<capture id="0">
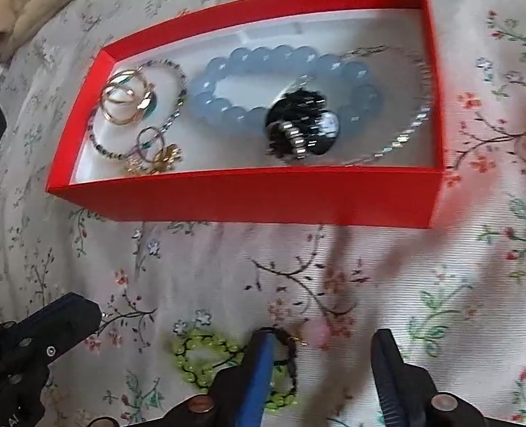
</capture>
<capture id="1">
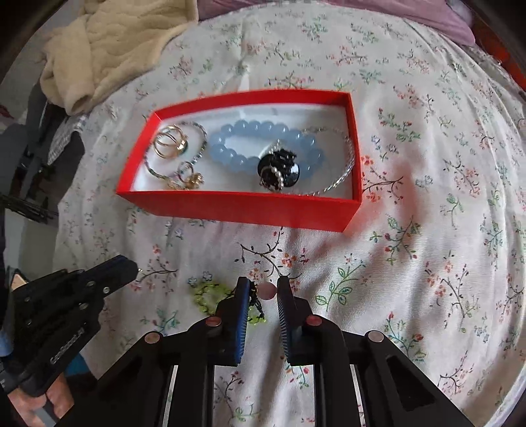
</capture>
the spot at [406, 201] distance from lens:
0.136 meters
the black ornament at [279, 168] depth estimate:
0.106 meters
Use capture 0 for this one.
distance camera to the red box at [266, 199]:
0.127 meters
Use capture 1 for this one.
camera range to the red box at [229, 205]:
0.127 meters
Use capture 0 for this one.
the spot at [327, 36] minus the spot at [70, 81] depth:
-0.161 meters
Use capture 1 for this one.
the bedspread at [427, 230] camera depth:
0.122 meters
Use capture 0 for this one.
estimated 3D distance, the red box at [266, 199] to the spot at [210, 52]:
0.088 meters
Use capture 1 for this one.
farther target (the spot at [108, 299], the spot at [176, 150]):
the spot at [108, 299]
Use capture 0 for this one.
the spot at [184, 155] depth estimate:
0.146 meters
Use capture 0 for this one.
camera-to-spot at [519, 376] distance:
0.096 meters
